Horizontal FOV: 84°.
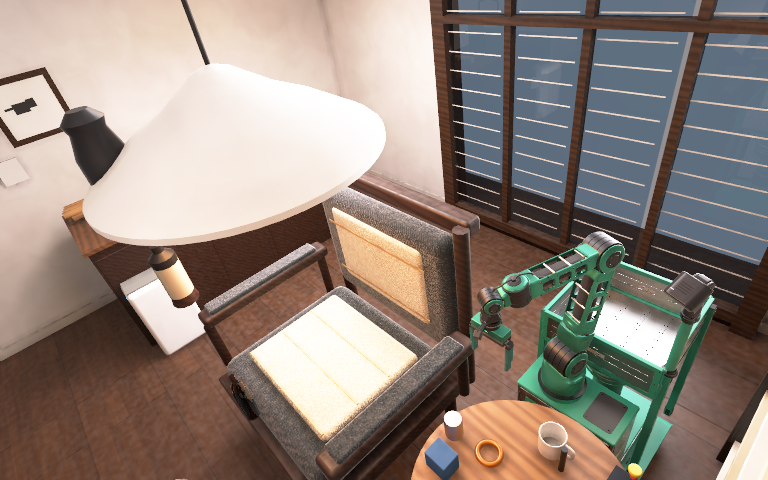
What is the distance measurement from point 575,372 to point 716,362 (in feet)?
5.297

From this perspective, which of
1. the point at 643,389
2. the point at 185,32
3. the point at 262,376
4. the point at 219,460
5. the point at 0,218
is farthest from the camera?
the point at 185,32

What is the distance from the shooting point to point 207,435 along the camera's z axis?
8.764ft

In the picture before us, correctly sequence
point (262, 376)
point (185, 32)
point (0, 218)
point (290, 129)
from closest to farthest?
point (290, 129)
point (262, 376)
point (0, 218)
point (185, 32)

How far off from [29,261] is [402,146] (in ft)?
11.044

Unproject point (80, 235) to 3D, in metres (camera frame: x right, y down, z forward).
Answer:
(-2.121, -0.031, 3.008)

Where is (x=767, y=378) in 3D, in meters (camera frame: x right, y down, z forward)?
(1.554, 0.561, 1.743)

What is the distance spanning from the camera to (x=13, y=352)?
353.6cm

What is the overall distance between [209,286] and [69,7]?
7.277 ft

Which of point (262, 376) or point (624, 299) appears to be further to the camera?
point (262, 376)

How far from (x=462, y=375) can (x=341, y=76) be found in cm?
361.9

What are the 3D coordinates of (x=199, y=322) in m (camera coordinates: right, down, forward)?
(-1.422, 0.636, 3.316)

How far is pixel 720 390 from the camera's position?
7.915 feet

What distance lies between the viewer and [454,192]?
401.2cm

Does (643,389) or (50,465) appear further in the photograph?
(50,465)

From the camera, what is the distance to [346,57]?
14.415 ft

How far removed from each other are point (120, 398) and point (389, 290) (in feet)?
7.144

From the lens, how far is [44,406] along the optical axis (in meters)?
3.052

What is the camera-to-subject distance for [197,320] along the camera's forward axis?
3.299 m

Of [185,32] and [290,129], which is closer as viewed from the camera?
[290,129]

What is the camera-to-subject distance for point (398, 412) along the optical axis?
168.3 cm

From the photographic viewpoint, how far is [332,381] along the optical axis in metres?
2.093

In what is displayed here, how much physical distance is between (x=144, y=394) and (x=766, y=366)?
3.930 metres
